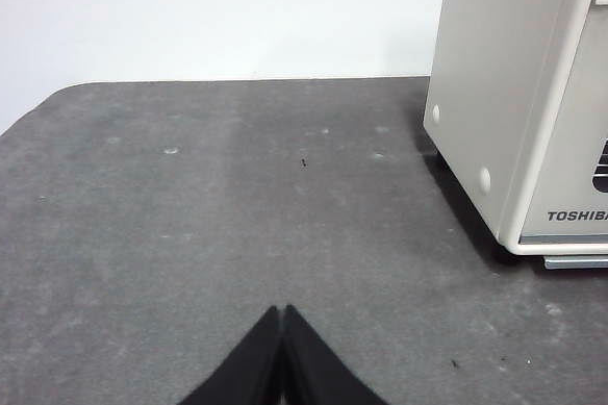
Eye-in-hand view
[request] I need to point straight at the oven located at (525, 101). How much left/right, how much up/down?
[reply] Right by 0.139m; up by 0.031m
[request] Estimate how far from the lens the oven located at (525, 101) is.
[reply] Approx. 0.274m
